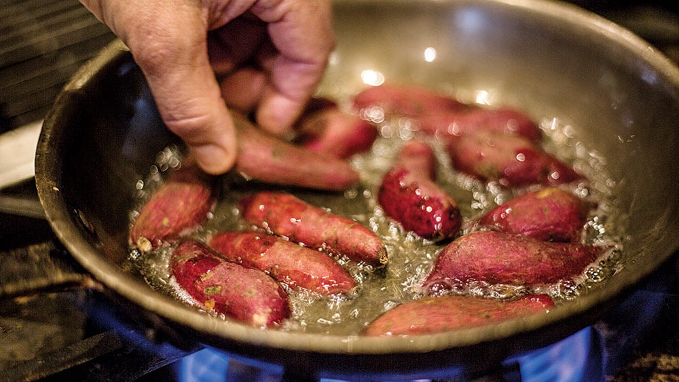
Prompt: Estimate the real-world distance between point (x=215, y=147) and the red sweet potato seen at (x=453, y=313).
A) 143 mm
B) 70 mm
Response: A) 143 mm

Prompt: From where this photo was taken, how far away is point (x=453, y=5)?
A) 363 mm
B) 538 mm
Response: B) 538 mm

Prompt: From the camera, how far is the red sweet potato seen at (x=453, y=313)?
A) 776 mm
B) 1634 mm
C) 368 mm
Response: C) 368 mm

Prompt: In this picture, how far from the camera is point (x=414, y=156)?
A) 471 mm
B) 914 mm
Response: A) 471 mm

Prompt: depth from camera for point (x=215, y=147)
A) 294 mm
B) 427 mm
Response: B) 427 mm

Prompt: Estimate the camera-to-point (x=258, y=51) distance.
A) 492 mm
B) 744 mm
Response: A) 492 mm

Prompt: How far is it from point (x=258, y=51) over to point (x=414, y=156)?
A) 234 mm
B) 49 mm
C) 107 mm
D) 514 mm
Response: C) 107 mm

